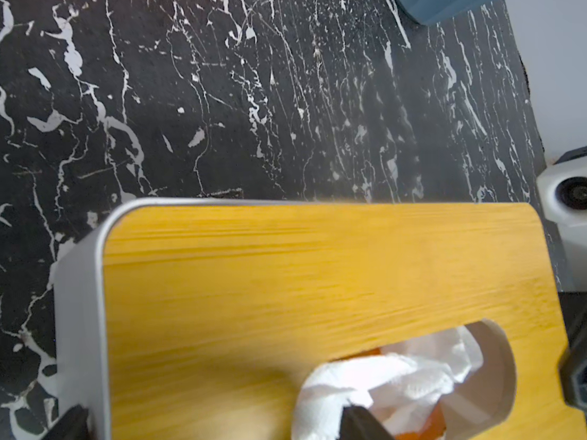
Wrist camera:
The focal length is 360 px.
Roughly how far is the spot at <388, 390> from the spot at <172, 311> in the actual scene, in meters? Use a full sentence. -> In the real scene, the spot at <388, 390> and the spot at <172, 311> are separated by 0.095 m, point to point.
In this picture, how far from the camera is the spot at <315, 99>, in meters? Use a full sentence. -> The spot at <315, 99> is at a depth of 0.283 m.
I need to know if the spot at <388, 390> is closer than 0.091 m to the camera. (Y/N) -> N
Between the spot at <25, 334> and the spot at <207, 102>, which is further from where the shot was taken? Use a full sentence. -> Between the spot at <207, 102> and the spot at <25, 334>, the more distant from the lens is the spot at <207, 102>.
